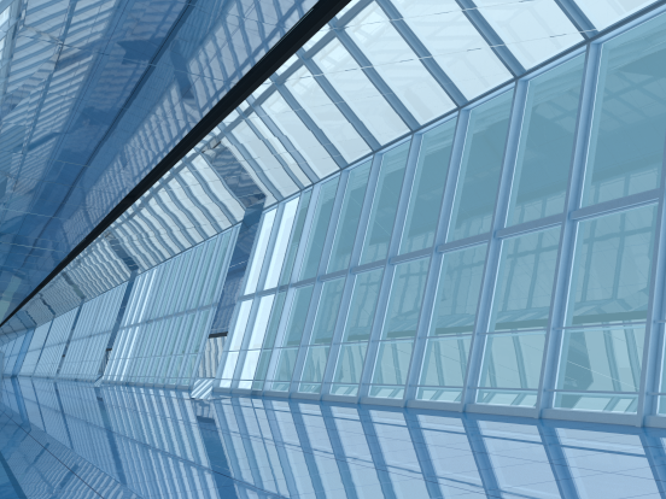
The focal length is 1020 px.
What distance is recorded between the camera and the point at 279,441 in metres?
11.9

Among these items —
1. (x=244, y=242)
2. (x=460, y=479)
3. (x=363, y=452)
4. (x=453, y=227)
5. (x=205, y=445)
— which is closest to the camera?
(x=460, y=479)

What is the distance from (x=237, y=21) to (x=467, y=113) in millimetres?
8516

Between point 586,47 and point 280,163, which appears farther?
point 280,163

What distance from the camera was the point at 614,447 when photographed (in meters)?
8.75

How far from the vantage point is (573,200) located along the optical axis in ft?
41.2

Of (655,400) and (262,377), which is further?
(262,377)

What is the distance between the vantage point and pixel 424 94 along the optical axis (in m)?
14.2

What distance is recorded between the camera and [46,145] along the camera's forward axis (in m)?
14.9

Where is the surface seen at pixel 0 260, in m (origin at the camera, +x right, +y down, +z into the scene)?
(-9.49, 0.14, 31.54)

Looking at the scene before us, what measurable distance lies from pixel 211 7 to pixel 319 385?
96.5 ft

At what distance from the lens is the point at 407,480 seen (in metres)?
7.92

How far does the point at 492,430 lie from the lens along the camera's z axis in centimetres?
1109

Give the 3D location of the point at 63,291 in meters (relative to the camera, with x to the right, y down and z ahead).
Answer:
(-11.30, 1.47, 46.43)

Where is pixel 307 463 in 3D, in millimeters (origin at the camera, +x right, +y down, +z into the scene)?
(-193, 1757, 9580)

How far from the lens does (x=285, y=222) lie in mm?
24467

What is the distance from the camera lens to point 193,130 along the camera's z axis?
13496 mm

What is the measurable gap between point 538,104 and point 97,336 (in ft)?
92.1

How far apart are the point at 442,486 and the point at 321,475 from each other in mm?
1450

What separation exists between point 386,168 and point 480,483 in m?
33.0

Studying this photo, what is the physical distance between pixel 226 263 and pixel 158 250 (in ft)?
12.1

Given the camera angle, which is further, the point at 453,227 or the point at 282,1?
the point at 453,227

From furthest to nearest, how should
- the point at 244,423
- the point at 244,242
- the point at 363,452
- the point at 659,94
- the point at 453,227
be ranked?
the point at 659,94 > the point at 453,227 > the point at 244,242 > the point at 244,423 > the point at 363,452
